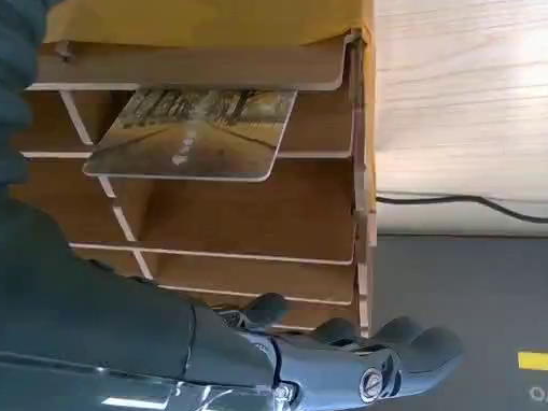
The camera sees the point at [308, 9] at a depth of 15.9 cm.
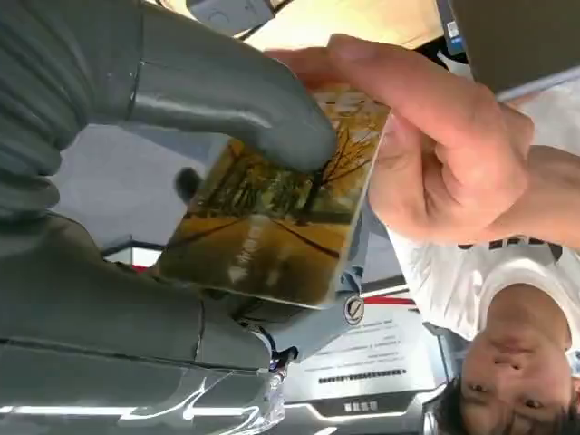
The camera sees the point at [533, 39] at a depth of 15.2 cm.
